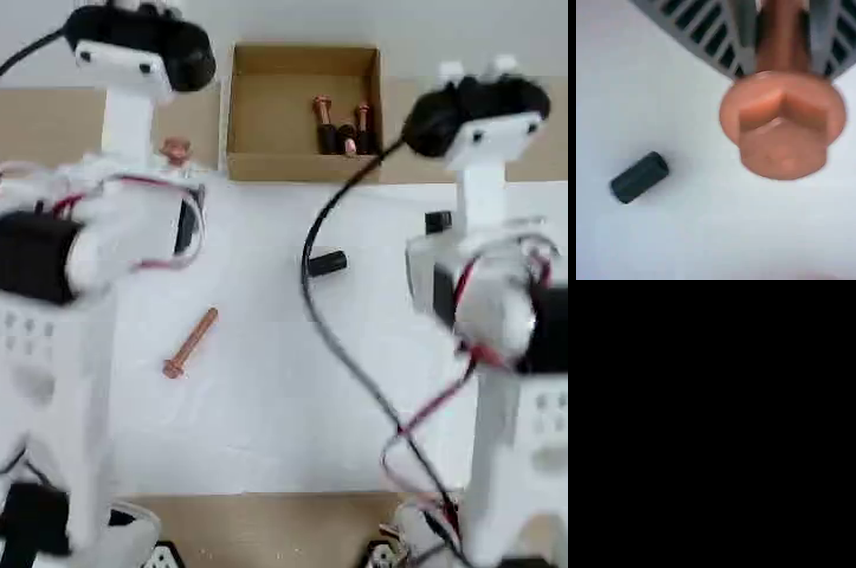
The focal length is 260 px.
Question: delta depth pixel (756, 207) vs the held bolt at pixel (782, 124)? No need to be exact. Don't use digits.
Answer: Twenty-seven centimetres.

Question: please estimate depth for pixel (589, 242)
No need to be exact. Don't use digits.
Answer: Thirty-three centimetres.

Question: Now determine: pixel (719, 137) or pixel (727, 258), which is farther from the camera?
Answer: Pixel (719, 137).

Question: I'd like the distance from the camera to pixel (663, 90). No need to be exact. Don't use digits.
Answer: Thirty-nine centimetres.

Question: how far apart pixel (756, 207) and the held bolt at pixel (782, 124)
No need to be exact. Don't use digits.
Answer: Twenty-nine centimetres.

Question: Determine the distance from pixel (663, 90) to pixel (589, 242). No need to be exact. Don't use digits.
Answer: Twenty-three centimetres.

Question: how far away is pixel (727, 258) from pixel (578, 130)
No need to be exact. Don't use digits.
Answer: Twenty-seven centimetres.

